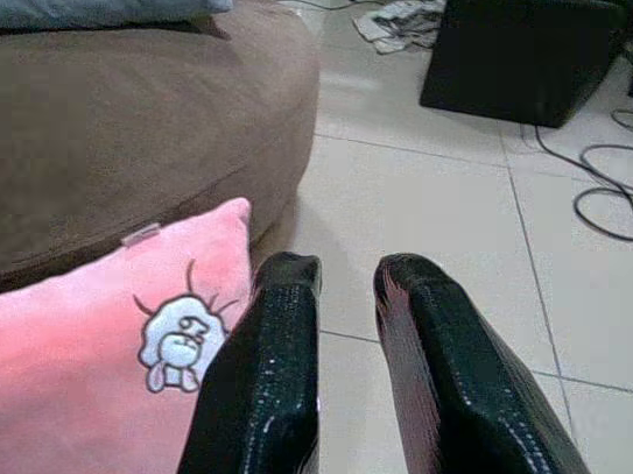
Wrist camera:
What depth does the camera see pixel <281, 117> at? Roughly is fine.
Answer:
about 21 in
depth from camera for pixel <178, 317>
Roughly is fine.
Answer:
about 14 in
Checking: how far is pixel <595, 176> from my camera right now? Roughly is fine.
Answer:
about 43 in
